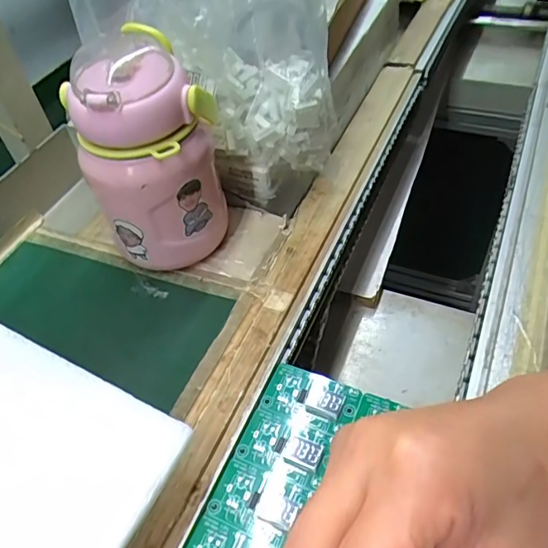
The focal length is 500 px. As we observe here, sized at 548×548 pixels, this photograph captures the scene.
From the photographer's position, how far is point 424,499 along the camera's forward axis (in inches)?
5.56

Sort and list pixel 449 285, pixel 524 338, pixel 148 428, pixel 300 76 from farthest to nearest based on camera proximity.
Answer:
1. pixel 449 285
2. pixel 300 76
3. pixel 524 338
4. pixel 148 428

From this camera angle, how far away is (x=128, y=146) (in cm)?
33.7

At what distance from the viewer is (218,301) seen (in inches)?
15.44

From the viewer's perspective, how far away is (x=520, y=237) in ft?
1.28

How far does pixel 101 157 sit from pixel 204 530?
25.0 cm

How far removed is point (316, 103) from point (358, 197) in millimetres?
98

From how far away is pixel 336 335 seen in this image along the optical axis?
0.49m

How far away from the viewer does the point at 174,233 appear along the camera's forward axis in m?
0.38

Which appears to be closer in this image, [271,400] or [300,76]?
[271,400]

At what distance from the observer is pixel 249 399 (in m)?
0.34

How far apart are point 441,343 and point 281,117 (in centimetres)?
26.0

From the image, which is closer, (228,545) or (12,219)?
(228,545)

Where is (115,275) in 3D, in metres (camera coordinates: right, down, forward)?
(-0.136, 0.001, 0.424)

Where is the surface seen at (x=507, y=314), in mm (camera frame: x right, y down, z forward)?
(164, 29, 349)

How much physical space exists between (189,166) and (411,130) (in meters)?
0.39

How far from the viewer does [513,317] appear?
347mm

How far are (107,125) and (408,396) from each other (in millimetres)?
332

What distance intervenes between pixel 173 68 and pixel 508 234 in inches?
11.44

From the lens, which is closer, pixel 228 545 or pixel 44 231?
pixel 228 545

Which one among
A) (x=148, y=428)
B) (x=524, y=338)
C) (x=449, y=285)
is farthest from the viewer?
(x=449, y=285)

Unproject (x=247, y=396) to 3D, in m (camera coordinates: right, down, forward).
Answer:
(-0.018, 0.083, 0.335)

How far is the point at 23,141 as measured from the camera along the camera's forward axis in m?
0.56
